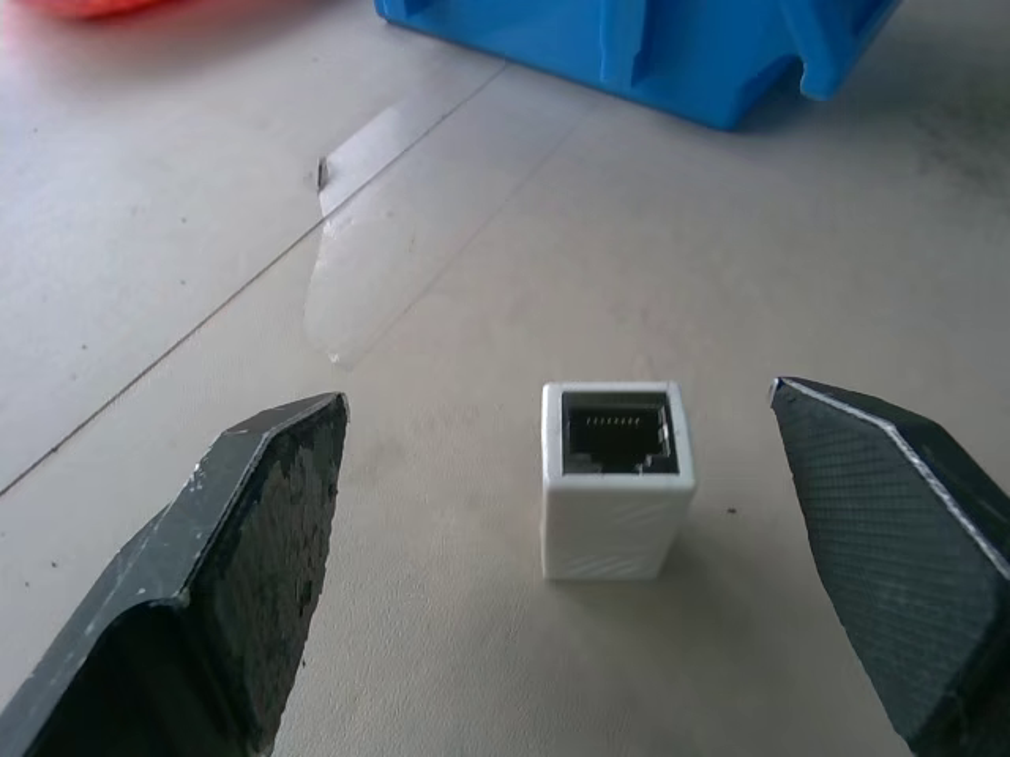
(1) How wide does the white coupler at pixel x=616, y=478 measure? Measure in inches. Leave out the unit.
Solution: 0.8
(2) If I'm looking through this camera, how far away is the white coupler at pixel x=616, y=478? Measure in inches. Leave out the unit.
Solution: 3.3
